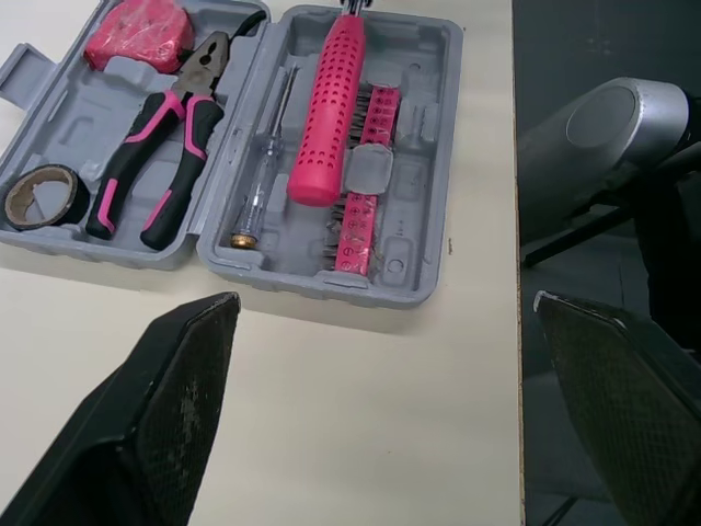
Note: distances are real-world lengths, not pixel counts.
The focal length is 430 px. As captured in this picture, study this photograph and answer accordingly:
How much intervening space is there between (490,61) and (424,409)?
0.752ft

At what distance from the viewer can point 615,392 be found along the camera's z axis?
0.238 ft

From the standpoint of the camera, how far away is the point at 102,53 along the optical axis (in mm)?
277

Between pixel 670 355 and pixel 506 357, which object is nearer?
pixel 670 355

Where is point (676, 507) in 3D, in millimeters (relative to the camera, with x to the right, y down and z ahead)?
(45, 35, 61)

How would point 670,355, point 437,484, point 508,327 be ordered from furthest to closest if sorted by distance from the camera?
1. point 508,327
2. point 437,484
3. point 670,355

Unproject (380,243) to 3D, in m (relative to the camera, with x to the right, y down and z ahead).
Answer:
(0.014, -0.009, 0.226)

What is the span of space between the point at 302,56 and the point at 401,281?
0.171 metres

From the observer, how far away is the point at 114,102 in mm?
267

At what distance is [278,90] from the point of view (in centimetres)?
26.2

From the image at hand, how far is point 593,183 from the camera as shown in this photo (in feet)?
1.204

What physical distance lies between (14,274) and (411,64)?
0.849 ft

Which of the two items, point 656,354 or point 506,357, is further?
point 506,357

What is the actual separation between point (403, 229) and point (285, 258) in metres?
0.064

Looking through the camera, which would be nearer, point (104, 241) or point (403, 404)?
point (403, 404)

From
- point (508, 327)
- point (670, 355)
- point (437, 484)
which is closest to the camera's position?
point (670, 355)

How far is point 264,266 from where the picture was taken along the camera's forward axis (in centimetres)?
21.4

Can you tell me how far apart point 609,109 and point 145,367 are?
394 mm

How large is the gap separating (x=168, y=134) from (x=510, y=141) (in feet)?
0.680

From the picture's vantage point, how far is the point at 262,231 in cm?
22.7

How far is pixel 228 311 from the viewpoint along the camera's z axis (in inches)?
3.69

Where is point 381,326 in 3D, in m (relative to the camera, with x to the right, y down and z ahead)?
(0.013, 0.032, 0.213)

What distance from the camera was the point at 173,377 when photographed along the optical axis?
6.5 centimetres
